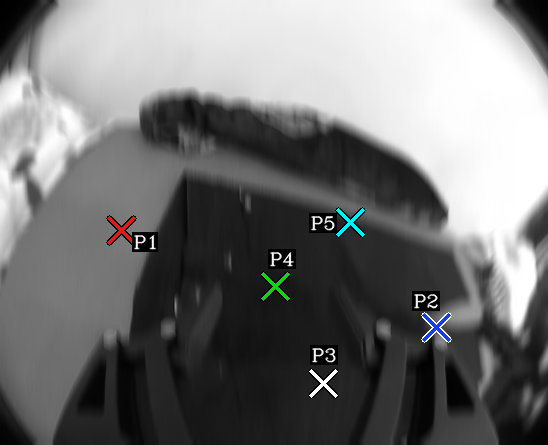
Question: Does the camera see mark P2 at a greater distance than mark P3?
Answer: yep

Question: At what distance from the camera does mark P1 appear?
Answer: 20.9 cm

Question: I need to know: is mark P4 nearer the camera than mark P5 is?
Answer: yep

